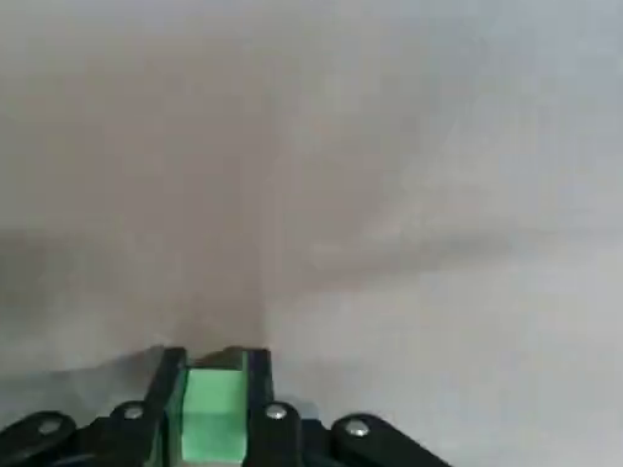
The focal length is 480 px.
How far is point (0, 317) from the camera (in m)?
0.16
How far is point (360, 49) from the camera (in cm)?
13.1
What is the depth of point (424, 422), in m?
0.17
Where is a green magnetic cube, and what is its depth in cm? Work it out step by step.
Location: (216, 398)
Edges: (214, 369), (214, 461)
Size in pixels = 461 − 369 = 92 px
Actual size ≈ 2.5 cm
Distance from the camera = focal length × actual size ÷ size in pixels = 480 × 2.5 ÷ 92 = 13.0 cm
